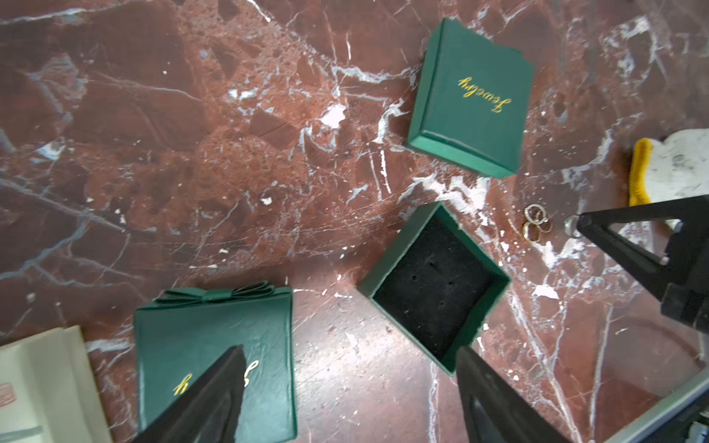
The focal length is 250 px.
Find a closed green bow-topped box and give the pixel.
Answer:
(215, 356)

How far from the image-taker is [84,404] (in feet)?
0.445

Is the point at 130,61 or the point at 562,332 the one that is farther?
the point at 562,332

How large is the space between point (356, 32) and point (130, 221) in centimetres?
20.5

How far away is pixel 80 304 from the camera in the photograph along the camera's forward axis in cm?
14.6

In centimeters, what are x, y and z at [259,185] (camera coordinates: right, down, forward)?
(-6.5, -2.3, 17.4)

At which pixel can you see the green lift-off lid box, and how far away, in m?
[433, 284], 0.185 m

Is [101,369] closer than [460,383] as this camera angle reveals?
No

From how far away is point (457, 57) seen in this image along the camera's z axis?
177mm

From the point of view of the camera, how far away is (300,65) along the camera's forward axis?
18.6 cm

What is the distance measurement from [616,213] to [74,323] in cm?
37.6

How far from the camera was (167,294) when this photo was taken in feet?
0.473

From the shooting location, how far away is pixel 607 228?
0.204 meters

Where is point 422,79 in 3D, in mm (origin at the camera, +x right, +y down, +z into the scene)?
(53, -100, 188)

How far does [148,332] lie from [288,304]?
75 millimetres

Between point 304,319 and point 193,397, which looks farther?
point 304,319

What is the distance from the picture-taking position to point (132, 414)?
0.150m

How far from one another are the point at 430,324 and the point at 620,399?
0.806 feet

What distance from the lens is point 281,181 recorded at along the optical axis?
0.178 m

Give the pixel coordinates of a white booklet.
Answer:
(38, 383)
